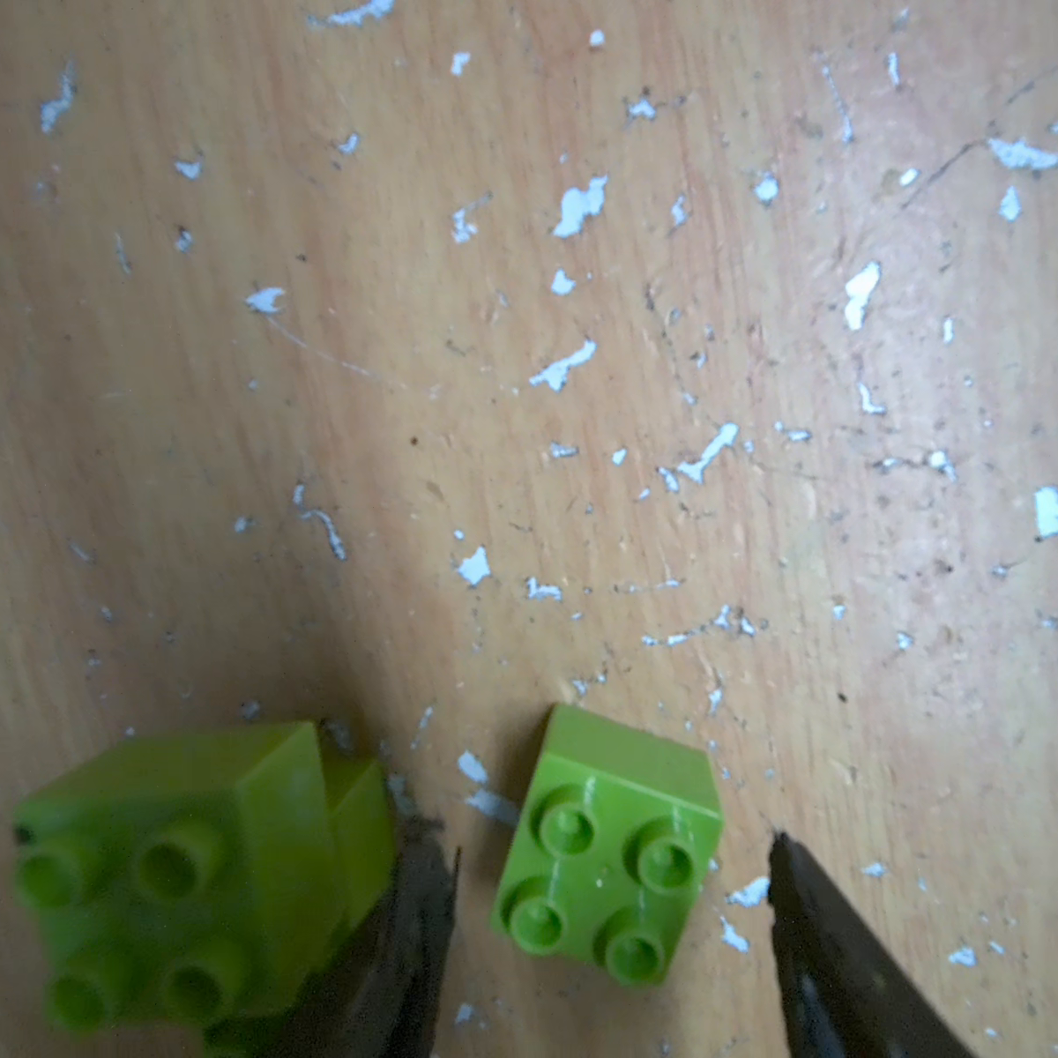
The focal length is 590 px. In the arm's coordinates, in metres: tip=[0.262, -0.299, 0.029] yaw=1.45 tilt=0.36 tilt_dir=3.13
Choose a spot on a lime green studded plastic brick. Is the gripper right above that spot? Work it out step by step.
Lime green studded plastic brick: at (615, 839)
Spot straight below the gripper: (599, 872)
Offset right in the picture: about 0.002 m
Offset up in the picture: about 0.005 m
Picture right, in the arm's axes = (cos(yaw), sin(yaw)) = (cos(1.45), sin(1.45)) = (0.121, 0.993)
Picture up, in the arm's axes = (-sin(yaw), cos(yaw)) = (-0.993, 0.121)
Move = offset right * picture right + offset up * picture up = 0.002 * (0.121, 0.993) + 0.005 * (-0.993, 0.121) = (-0.005, 0.003) m
Target = tip + move = (0.262, -0.299) + (-0.005, 0.003) = (0.257, -0.296) m
Length of the move = sqrt((-0.005)^2 + 0.003^2) = 0.006 m
Lined up (within 0.02 m)? 0.006 < 0.02, so yes
